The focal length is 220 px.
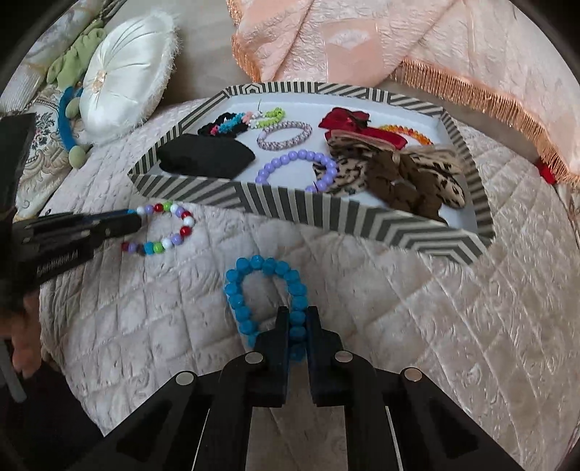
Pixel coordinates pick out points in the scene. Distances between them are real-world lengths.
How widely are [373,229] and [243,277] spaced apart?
90mm

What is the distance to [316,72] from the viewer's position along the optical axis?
29.1cm

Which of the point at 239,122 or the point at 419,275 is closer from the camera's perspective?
the point at 419,275

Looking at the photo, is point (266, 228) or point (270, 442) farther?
point (266, 228)

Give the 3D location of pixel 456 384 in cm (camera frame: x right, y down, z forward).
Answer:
(10.1, 7.8, 9.2)

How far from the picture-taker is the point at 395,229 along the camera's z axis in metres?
0.13

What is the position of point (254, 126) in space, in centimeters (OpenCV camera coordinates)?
(-4.7, -16.3, 24.3)

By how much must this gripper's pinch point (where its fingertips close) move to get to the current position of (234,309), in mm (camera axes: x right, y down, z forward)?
(-36, -5, 1)

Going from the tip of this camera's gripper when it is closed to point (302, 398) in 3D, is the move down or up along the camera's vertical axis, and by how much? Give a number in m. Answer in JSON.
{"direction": "down", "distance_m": 0.040}

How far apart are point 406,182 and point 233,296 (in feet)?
0.51

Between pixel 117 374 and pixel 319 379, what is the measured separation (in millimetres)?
151

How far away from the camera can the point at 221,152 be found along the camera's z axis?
0.601 ft

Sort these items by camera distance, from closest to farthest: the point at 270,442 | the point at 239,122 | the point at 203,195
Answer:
1. the point at 270,442
2. the point at 203,195
3. the point at 239,122

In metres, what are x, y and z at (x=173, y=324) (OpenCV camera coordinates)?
(-0.080, 0.046, 0.131)

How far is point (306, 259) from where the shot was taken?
149mm

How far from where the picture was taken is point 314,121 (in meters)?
0.24

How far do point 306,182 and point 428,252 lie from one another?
0.11 meters

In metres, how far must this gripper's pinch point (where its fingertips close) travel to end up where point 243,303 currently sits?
0.03

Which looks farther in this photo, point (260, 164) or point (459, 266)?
point (260, 164)

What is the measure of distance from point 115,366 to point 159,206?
15.0cm

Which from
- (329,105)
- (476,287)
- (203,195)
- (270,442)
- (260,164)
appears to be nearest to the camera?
(270,442)

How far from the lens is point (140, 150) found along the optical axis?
289 mm

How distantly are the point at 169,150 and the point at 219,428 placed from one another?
0.24m

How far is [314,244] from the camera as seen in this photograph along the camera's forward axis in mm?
154

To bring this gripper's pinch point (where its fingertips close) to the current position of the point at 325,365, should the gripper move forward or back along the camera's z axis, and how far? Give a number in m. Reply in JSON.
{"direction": "back", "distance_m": 0.054}

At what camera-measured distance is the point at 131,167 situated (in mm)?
264

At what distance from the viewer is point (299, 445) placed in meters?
0.09
